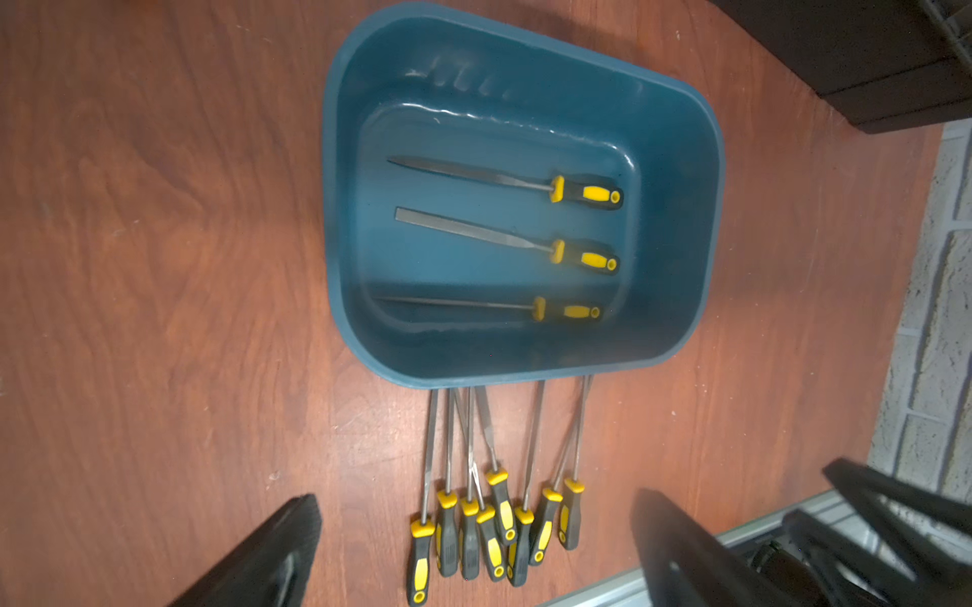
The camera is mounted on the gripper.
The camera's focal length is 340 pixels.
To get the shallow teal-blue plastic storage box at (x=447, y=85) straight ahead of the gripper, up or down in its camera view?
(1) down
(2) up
(2)
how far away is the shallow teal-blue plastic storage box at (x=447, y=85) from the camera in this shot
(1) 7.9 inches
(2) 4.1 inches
(1)
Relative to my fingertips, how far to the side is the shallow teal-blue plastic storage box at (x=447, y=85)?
Left by 0.7 inches
